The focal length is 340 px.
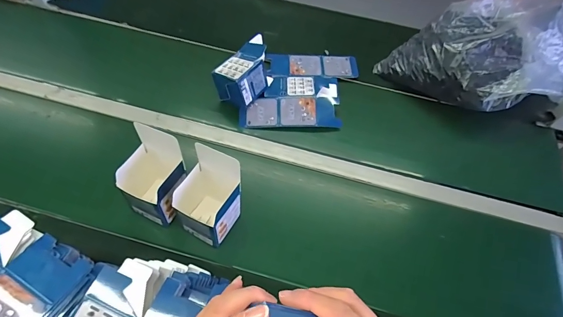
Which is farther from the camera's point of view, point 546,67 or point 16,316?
point 546,67

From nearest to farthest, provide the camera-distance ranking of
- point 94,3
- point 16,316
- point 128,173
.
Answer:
1. point 16,316
2. point 128,173
3. point 94,3

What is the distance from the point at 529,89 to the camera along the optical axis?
698 mm

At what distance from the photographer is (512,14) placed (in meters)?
0.783

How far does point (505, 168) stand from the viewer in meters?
0.774

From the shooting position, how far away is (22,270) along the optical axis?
409mm

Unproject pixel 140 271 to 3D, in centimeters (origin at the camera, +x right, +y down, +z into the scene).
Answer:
(-17.9, 14.4, 42.6)

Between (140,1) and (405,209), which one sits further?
(140,1)

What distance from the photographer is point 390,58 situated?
844mm

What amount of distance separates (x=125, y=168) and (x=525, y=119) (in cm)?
89.3

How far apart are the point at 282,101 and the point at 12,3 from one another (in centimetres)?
79.4

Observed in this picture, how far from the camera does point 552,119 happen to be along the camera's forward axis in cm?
79.3

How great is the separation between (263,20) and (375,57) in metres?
0.355

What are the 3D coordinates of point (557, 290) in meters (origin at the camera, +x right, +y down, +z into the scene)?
(0.517, 0.247, 0.629)

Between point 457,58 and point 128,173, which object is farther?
point 457,58

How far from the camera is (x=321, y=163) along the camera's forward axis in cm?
72.0

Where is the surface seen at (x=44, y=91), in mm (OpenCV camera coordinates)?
(-536, -153, 759)

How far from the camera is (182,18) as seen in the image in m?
0.888

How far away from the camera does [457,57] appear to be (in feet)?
2.432

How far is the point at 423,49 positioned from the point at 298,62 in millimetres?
299

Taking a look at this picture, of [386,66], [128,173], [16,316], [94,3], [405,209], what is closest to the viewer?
[16,316]

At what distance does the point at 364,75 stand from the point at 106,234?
82.4 centimetres

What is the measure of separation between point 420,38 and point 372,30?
0.703ft
